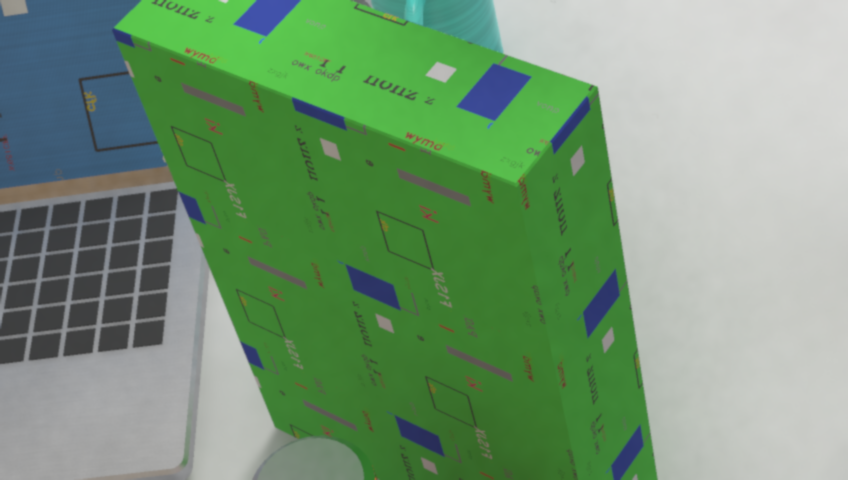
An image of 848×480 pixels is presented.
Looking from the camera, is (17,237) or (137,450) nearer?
(137,450)

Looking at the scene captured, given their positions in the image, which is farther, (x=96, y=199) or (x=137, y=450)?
(x=96, y=199)

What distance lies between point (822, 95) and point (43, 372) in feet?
1.467

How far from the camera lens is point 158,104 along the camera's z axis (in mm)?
764

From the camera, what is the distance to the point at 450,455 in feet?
2.762

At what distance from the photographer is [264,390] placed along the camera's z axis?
0.917 m

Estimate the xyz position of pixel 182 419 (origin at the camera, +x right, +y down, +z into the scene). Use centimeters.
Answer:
(-12.2, 9.1, 94.4)

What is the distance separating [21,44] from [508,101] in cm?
44.4

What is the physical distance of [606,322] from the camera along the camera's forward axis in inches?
29.56

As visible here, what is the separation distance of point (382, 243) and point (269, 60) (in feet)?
0.279

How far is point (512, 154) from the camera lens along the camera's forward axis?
0.657 metres

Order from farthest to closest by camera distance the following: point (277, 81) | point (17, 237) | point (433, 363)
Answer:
point (17, 237) → point (433, 363) → point (277, 81)

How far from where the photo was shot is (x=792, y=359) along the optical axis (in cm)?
91.6

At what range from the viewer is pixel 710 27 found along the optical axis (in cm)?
107.9

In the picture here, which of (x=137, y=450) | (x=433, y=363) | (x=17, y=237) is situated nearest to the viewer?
(x=433, y=363)

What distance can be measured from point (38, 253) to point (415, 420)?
0.987ft

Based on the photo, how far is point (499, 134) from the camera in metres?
0.664

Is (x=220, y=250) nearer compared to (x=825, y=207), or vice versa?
(x=220, y=250)

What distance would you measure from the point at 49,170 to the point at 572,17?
317 mm

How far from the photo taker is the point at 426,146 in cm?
66.7

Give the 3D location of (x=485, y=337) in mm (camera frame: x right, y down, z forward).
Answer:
(24, 39, 741)

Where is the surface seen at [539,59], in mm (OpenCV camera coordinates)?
(67, -105, 1087)

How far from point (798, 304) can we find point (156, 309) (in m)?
0.335
